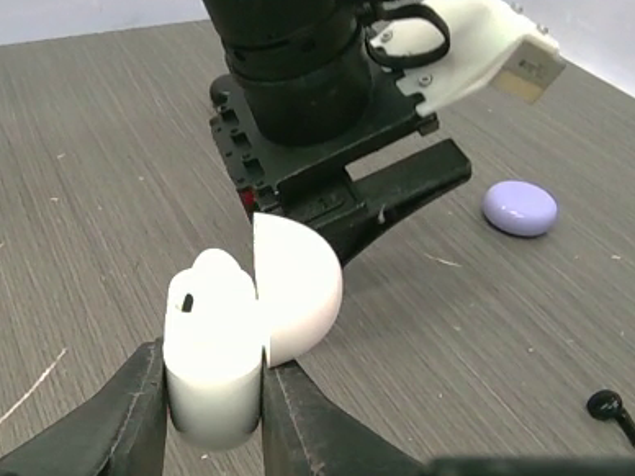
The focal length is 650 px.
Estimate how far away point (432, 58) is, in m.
0.28
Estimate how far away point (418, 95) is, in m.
0.28
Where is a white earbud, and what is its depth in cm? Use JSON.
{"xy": [208, 285], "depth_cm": 13.7}
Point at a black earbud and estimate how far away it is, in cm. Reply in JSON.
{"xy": [614, 416], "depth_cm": 33.1}
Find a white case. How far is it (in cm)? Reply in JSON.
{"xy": [213, 342], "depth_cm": 12.7}
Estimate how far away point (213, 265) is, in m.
0.14
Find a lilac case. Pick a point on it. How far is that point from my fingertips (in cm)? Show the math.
Where the fingertips would meet: at (214, 360), depth ~ 14.9 cm
Lilac case: at (519, 206), depth ~ 43.7 cm
Ahead = object depth - fingertip depth = 43.7 - 14.9 = 28.8 cm
Right of the fingertips ~ 20.4 cm
Down from the fingertips ~ -7.0 cm
Straight-line distance = sqrt(ahead**2 + right**2 + down**2) = sqrt(28.8**2 + 20.4**2 + (-7.0)**2) = 36.0 cm
